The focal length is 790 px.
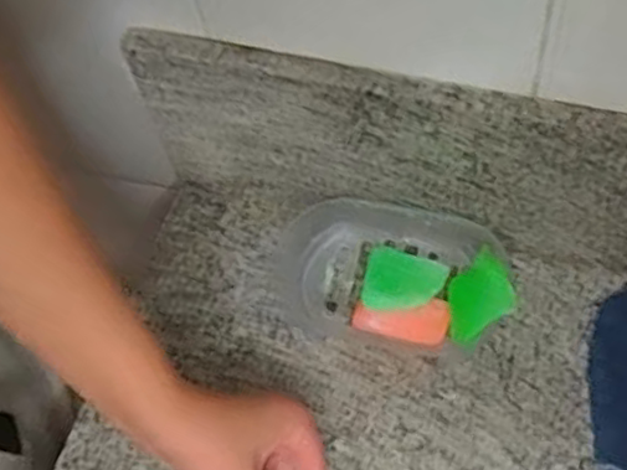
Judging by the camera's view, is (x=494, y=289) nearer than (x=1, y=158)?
No

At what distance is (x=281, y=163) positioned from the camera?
567 millimetres

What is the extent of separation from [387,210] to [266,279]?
0.106 metres

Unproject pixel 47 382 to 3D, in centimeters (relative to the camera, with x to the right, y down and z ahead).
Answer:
(-20.3, 11.5, 63.5)

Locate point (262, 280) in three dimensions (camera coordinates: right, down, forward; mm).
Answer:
(-36, 34, 586)

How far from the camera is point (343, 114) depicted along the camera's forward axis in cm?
49.7

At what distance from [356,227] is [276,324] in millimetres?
90

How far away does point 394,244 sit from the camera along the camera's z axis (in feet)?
1.805

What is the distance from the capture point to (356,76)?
0.475 meters

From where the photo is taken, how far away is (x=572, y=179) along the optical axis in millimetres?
484

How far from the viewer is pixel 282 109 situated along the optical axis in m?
0.511

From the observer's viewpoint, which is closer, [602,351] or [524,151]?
[524,151]

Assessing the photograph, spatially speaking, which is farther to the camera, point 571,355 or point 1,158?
point 571,355

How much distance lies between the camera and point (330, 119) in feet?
1.657

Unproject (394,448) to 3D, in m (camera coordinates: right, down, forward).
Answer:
(0.053, 0.140, 0.513)

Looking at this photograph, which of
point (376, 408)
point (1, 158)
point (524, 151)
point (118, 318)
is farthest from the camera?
point (376, 408)

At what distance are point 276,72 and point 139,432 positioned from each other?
0.222 m

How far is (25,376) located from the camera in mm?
605

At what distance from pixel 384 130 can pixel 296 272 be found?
13.5 cm

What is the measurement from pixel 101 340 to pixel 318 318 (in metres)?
0.180

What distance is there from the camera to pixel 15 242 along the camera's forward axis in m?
0.401

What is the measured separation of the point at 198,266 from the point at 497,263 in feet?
0.731

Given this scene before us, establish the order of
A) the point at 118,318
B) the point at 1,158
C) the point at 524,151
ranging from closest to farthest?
the point at 1,158, the point at 118,318, the point at 524,151
